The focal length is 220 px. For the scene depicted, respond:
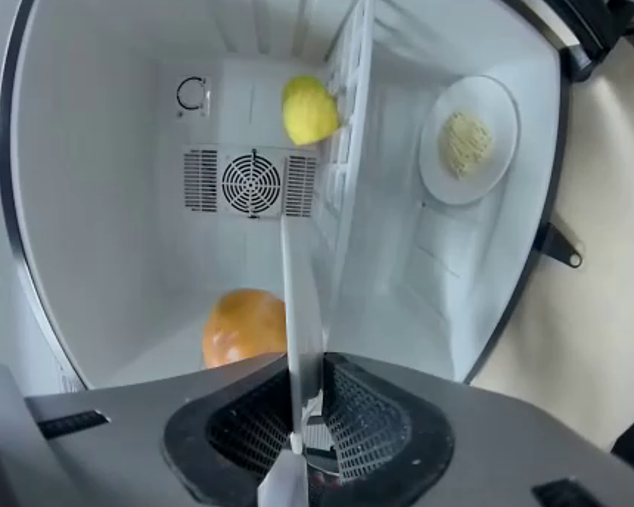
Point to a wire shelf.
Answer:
[345,96]

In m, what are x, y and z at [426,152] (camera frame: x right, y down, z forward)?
(0.149, -0.136, 0.268)

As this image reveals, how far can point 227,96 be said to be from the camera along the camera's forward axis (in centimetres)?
23.8

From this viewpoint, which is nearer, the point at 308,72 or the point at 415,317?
the point at 308,72

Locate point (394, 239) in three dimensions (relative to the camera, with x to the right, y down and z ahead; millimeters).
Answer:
(125, -22, 350)

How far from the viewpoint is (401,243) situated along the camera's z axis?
1.137 ft

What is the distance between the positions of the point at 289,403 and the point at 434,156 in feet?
0.991

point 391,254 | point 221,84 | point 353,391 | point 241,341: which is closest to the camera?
point 353,391

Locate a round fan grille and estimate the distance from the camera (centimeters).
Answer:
[251, 182], 27.9 centimeters

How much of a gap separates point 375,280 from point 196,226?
301mm

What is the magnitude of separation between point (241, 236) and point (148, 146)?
0.574 ft

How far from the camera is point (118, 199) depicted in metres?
0.184

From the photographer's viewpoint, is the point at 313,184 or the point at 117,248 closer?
the point at 117,248

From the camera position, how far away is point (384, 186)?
12.38 inches

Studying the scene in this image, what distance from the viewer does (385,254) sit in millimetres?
360

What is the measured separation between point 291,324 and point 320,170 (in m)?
0.207

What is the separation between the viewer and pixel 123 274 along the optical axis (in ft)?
0.646

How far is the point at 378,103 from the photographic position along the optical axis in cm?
26.2

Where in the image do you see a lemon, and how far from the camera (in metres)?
(307, 108), 0.143 metres

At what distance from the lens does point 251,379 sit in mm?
77
